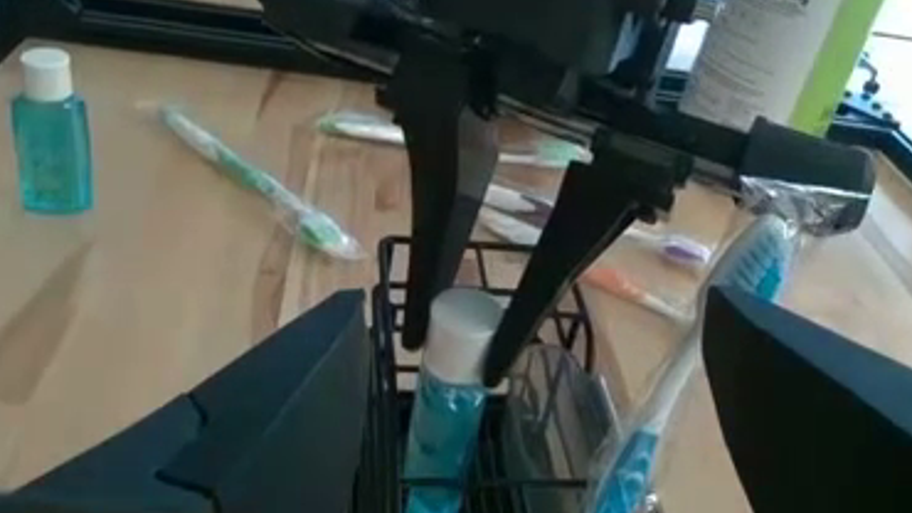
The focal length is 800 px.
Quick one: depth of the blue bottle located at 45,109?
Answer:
Its depth is about 0.408m.
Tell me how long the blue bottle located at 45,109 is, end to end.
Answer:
It measures roughly 0.093m.
